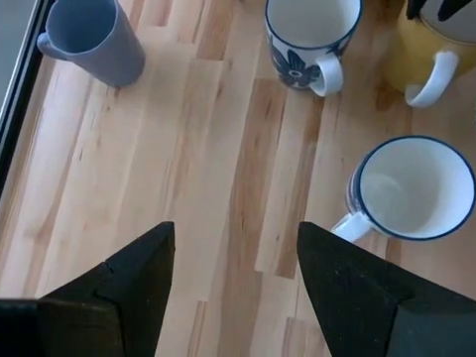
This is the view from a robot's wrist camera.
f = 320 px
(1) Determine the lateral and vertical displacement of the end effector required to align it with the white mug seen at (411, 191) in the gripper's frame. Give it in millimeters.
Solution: right: 195 millimeters, then down: 67 millimeters
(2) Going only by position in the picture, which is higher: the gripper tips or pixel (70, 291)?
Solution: the gripper tips
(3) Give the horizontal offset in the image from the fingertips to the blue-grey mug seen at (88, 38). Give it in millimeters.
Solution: left: 165 millimeters
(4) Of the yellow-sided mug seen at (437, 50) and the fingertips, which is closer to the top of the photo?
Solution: the yellow-sided mug seen at (437, 50)
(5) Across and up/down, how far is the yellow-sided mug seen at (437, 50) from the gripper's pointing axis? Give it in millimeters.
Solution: right: 181 millimeters, then up: 68 millimeters
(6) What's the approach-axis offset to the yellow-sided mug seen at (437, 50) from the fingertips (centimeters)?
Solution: approx. 19 centimeters
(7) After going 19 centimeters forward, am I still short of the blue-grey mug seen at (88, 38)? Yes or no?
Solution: yes
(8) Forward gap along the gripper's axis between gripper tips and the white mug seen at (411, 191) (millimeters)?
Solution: approx. 210 millimeters
